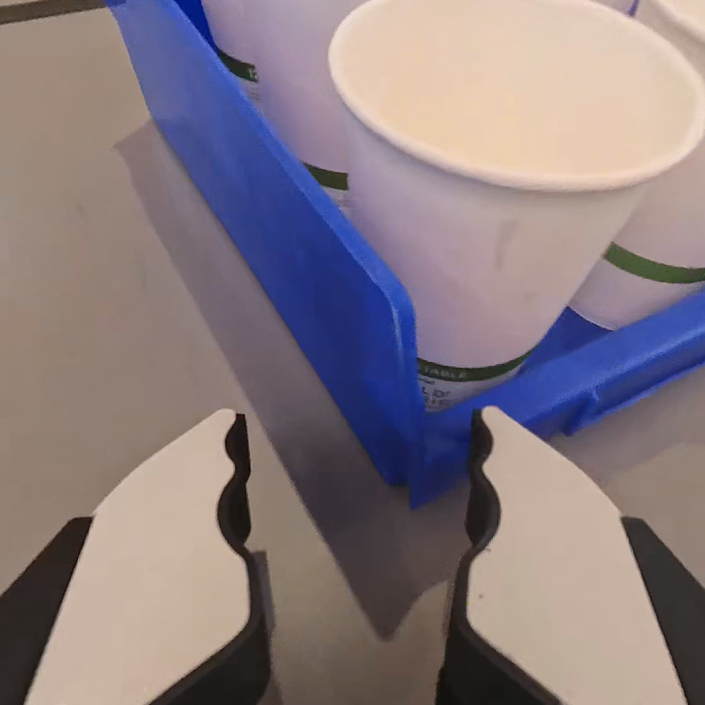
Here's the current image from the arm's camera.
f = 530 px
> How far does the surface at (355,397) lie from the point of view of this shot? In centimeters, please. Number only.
16.8
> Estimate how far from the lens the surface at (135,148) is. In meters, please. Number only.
0.310
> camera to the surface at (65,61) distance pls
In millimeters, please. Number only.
363
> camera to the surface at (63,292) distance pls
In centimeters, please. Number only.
24.0
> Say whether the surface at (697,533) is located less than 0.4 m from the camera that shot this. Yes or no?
Yes.
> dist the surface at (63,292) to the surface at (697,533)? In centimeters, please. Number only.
27.2
